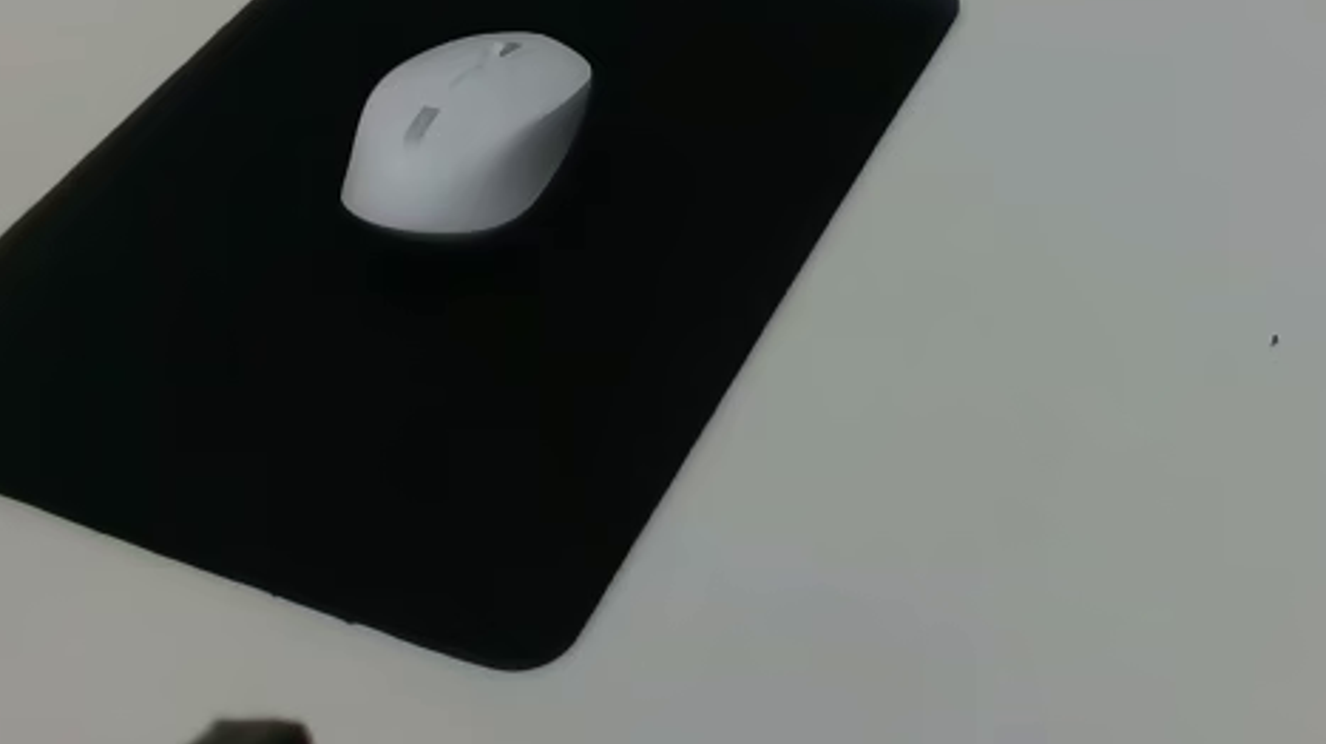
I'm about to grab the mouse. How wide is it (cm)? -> 6.2
